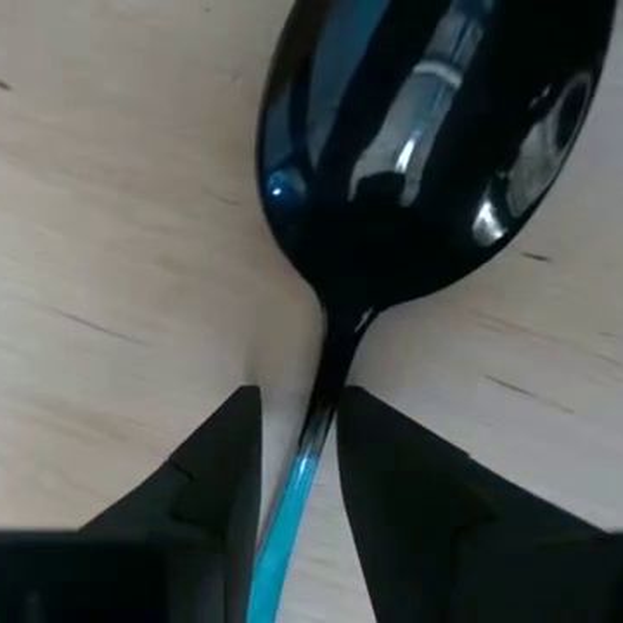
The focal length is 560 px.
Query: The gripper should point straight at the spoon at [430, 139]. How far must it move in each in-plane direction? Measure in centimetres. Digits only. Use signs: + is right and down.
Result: [+1.3, -5.1]
